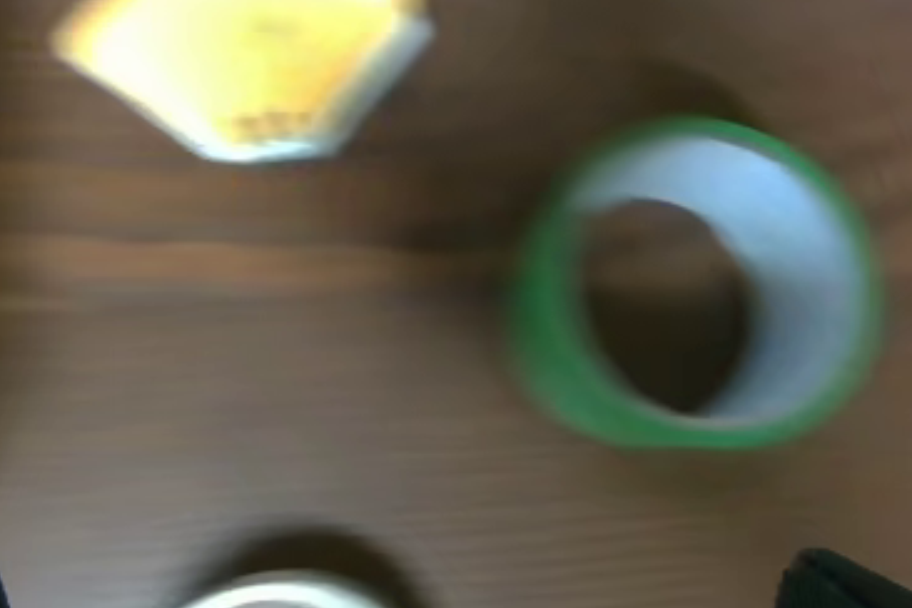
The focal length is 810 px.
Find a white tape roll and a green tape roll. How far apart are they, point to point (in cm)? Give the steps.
White tape roll: at (317, 594), depth ≈ 23.7 cm
Green tape roll: at (698, 163), depth ≈ 23.8 cm
Gap in the image plane ≈ 16.9 cm
Depth gap = 23.8 - 23.7 = 0.1 cm
Total distance = √(gap in the image plane² + depth gap²) = √(16.9² + 0.1²) = 16.9 cm
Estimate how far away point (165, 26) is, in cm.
25.8
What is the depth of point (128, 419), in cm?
25.4
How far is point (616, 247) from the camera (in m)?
0.266
